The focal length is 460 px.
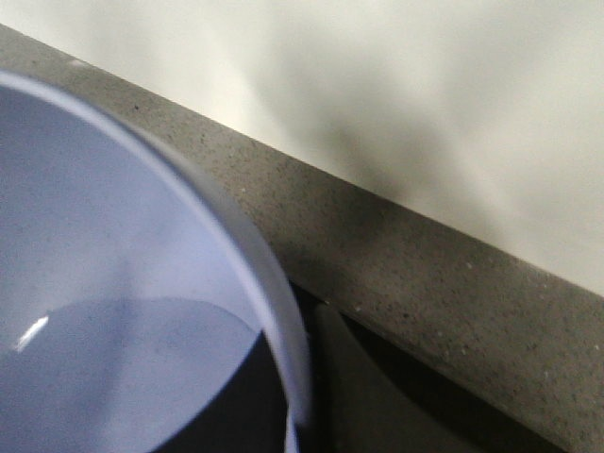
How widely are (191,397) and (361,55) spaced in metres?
0.227

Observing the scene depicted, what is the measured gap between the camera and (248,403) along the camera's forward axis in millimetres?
74

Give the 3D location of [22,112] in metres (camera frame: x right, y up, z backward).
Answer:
(-0.067, 0.025, -0.111)

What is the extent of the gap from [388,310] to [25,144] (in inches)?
10.84

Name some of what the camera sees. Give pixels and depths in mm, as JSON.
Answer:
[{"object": "periwinkle bowl", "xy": [123, 282], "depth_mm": 157}]

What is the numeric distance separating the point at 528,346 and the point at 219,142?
327 millimetres

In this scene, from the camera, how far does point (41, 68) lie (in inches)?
23.30

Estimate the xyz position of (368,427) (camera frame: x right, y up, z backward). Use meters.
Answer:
(0.009, -0.030, -0.066)

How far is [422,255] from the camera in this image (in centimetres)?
36.6

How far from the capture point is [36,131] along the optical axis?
12.0 cm

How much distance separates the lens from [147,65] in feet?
1.577

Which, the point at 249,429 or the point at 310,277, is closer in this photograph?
the point at 249,429

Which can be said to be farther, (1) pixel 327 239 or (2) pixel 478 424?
(1) pixel 327 239

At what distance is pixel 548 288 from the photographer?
334 mm

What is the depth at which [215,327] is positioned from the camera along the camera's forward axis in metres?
0.149

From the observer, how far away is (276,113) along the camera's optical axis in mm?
407

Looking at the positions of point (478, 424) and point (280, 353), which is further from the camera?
point (478, 424)

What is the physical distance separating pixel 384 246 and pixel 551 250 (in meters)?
0.120
